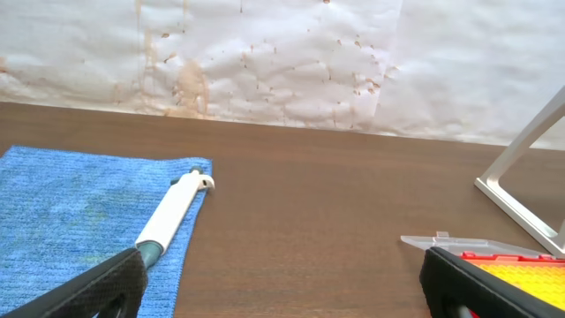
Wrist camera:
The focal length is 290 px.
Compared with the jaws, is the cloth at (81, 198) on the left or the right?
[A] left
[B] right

A

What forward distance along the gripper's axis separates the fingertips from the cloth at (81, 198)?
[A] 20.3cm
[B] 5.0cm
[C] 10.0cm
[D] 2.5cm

A

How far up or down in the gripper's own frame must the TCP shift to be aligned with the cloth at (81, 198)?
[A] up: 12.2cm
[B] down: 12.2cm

B

